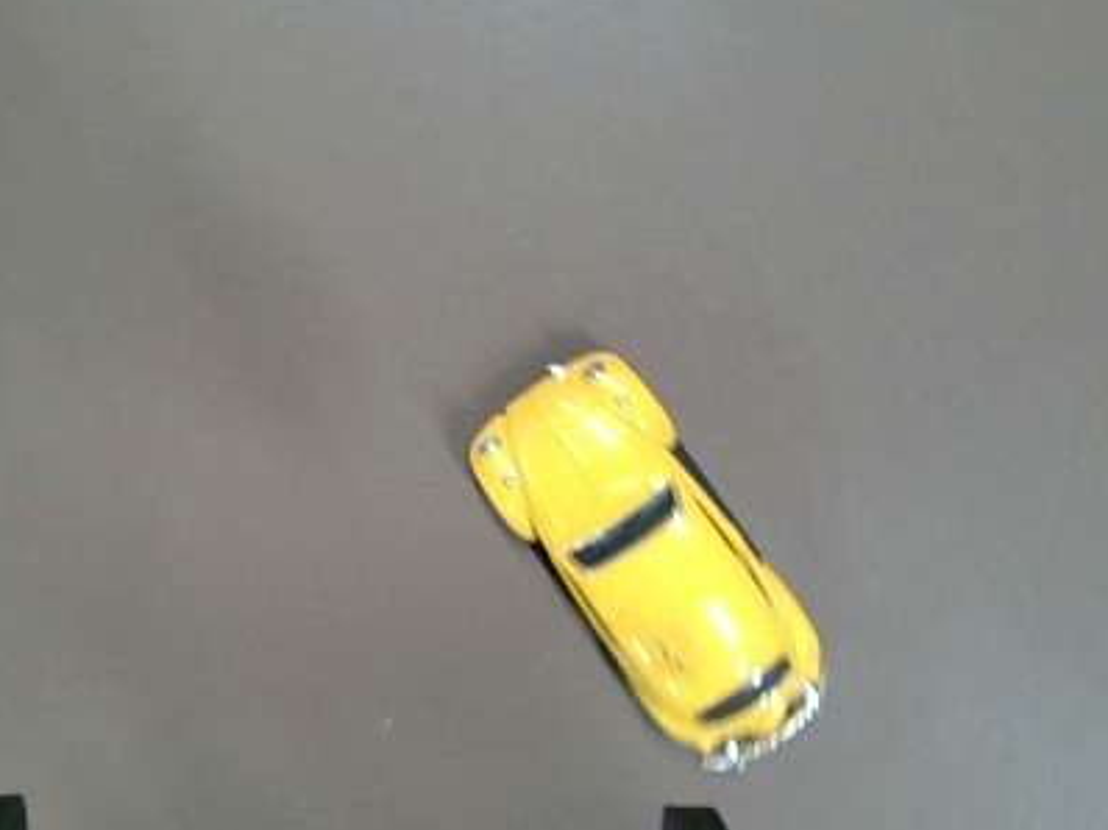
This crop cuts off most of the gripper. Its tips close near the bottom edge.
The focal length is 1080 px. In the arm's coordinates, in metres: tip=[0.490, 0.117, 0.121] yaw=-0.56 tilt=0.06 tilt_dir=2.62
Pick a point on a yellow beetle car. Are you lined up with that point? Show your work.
Yellow beetle car: at (580, 463)
Spot straight below the gripper: (408, 604)
Gap right in the image ≈ 0.042 m
Gap up in the image ≈ 0.042 m
Image right, in the arm's axes = (cos(yaw), sin(yaw)) = (cos(-0.56), sin(-0.56)) = (0.847, -0.531)
Image up, in the arm's axes = (-sin(yaw), cos(yaw)) = (0.531, 0.847)
Move = gap right · image right + gap up · image up = 0.042 · (0.847, -0.531) + 0.042 · (0.531, 0.847) = (0.058, 0.013) m
Target = tip + move = (0.490, 0.117) + (0.058, 0.013) = (0.548, 0.130) m
Distance to move = √(0.058² + 0.013²) = 0.059 m
Lined up (within 0.02 m)? 0.059 ≥ 0.02, so no
